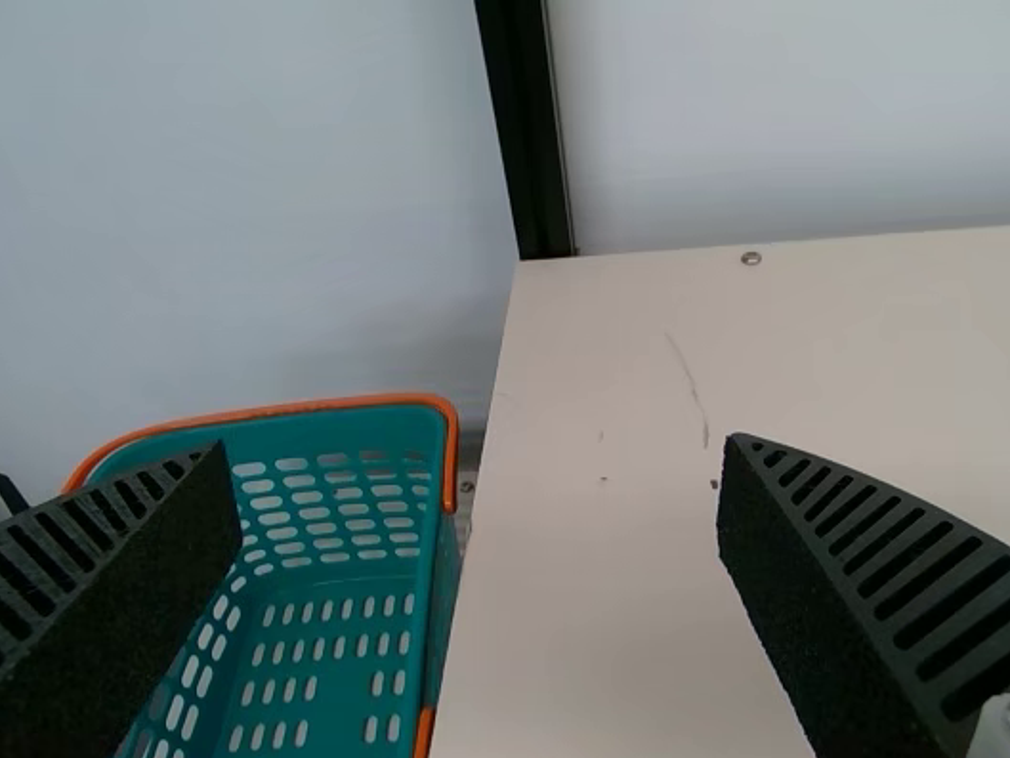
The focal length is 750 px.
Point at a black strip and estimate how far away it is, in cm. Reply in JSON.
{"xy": [516, 62], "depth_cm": 46.7}
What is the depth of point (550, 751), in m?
0.31
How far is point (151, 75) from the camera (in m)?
0.53
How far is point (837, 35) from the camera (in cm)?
47.7
